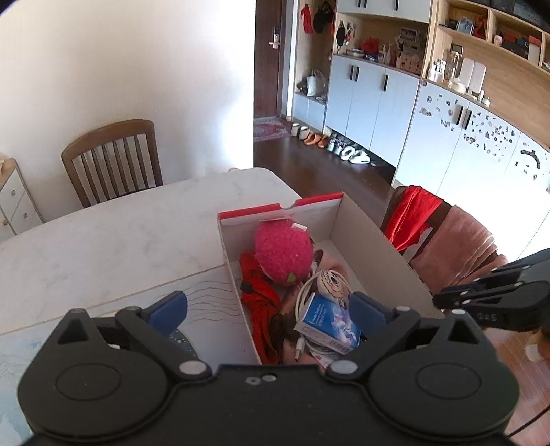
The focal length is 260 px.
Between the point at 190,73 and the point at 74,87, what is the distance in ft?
1.75

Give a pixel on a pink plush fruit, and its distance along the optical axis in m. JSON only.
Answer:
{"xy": [283, 252], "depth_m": 0.322}

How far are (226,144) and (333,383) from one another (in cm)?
136.2

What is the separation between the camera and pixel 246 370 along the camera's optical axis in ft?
0.20

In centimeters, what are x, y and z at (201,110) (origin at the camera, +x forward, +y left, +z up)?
(109.3, 33.2, 60.1)

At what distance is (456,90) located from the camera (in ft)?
3.83

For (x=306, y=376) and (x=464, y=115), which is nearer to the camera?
(x=306, y=376)

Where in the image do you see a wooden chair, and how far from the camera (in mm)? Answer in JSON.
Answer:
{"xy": [113, 161], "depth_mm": 963}

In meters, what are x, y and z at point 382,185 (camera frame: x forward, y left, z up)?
(1.986, -0.938, 0.424)

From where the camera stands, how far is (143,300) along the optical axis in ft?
1.16

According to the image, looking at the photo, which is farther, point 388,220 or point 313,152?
point 313,152

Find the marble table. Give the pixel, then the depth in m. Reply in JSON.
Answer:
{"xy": [120, 233], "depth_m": 0.450}

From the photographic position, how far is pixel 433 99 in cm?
130.3

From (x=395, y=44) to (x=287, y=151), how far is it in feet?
4.83

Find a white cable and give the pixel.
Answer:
(304, 292)

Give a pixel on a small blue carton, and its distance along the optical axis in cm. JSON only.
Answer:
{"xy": [328, 320], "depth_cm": 27.1}

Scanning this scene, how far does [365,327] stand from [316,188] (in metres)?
1.83

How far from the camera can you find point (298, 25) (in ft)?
6.86

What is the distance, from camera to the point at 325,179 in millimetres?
1972

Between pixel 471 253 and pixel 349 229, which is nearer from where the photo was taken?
pixel 349 229

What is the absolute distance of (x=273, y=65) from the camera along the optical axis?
2499 mm

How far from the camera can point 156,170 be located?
1.06 metres
